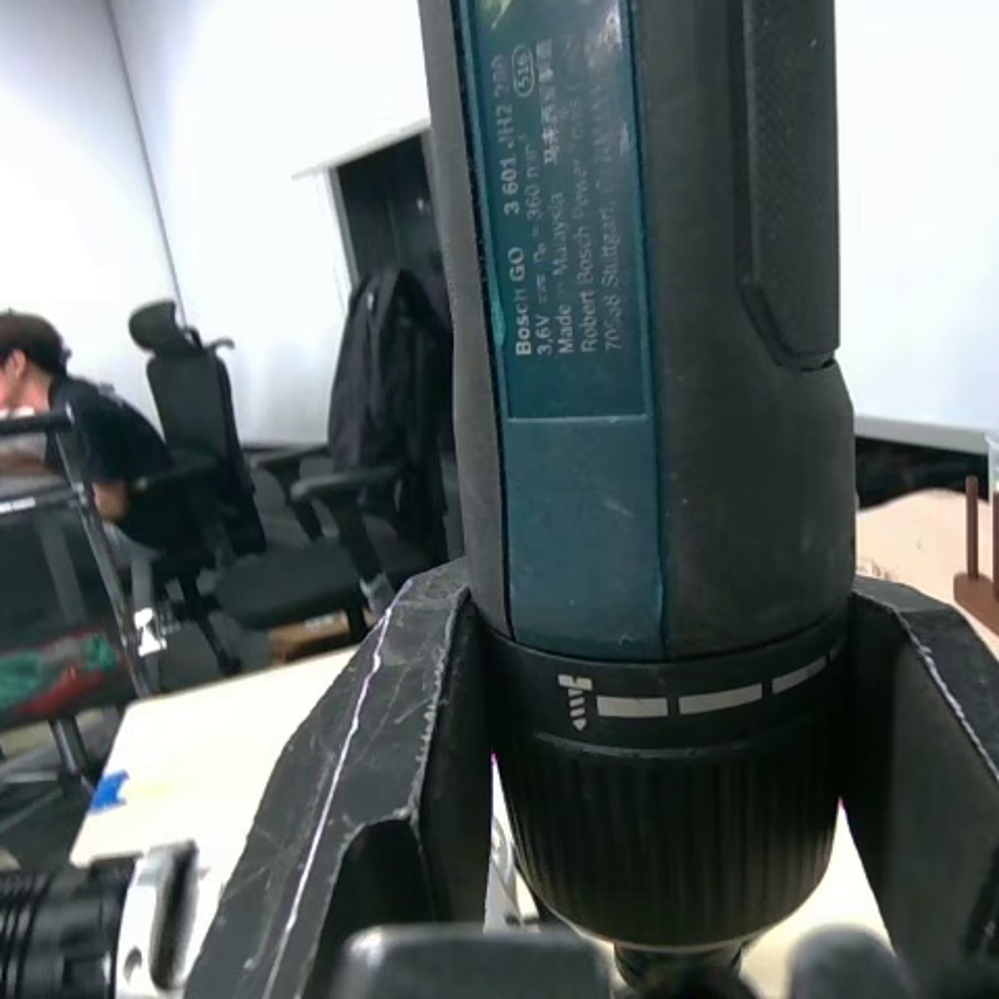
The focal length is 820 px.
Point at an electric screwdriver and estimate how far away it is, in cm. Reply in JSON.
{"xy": [633, 155], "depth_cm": 6.3}
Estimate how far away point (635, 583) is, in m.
0.069
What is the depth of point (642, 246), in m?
0.064
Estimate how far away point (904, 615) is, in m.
0.076
